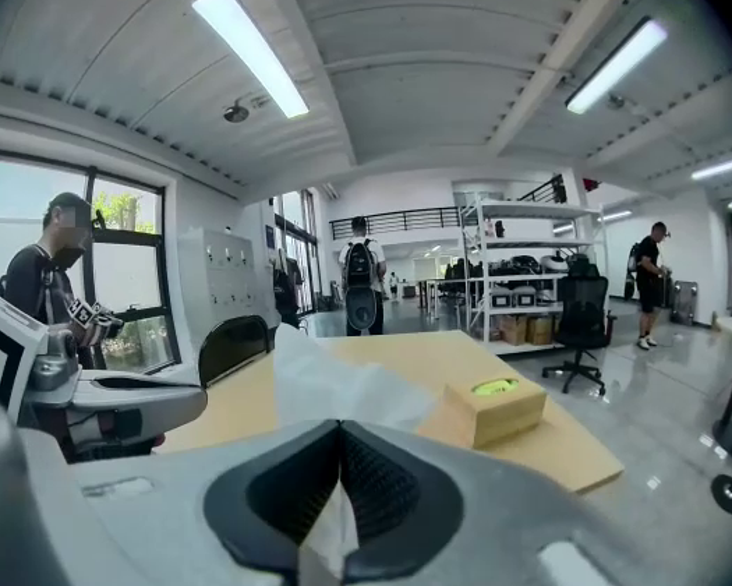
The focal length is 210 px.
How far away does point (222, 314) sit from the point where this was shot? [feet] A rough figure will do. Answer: approx. 6 feet
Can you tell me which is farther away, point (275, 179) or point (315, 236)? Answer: point (315, 236)
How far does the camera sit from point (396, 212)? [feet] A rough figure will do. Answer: approx. 16 feet
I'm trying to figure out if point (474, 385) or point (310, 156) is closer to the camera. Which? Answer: point (474, 385)
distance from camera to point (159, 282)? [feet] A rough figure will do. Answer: approx. 6 feet
